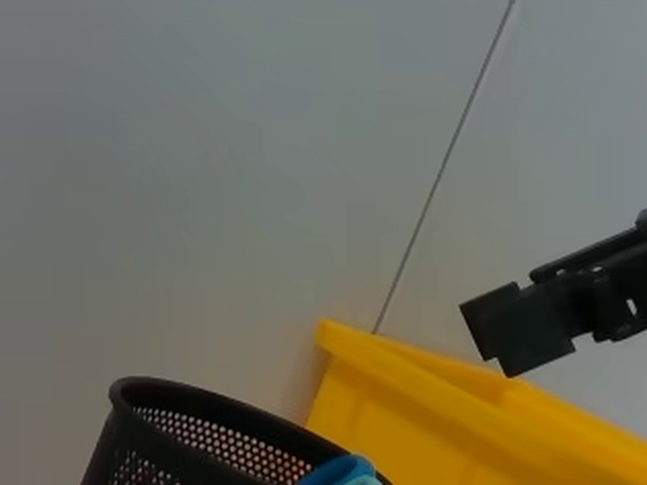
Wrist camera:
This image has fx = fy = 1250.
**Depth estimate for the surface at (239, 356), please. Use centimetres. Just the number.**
50.8

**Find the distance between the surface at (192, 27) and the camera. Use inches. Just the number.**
17.5

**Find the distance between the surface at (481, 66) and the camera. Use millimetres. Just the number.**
548

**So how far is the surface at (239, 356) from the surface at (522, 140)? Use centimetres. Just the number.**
17.2

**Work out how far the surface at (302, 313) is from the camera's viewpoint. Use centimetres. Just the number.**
52.4

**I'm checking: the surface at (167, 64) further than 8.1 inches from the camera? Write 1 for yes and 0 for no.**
1

